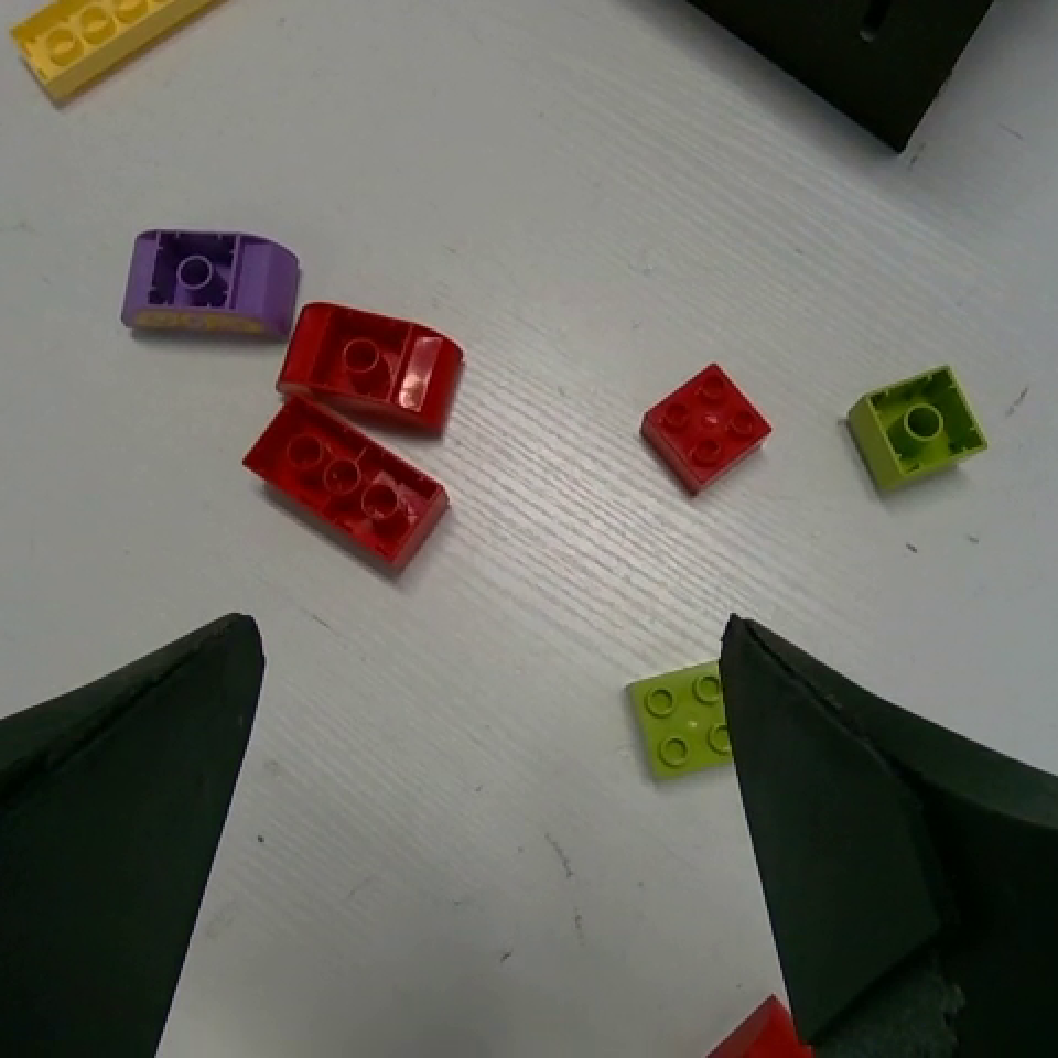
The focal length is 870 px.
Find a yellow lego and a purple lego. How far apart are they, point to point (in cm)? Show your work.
Yellow lego: at (71, 42), depth: about 35.1 cm
Purple lego: at (195, 281), depth: about 32.2 cm
Gap in the image plane: about 12.4 cm
Depth gap = 35.1 - 32.2 = 2.9 cm
Total distance = sqrt(gap in the image plane^2 + depth gap^2) = sqrt(12.4^2 + 2.9^2) = 12.7 cm
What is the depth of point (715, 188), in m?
0.333
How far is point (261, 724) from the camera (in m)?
0.301
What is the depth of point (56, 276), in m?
0.338
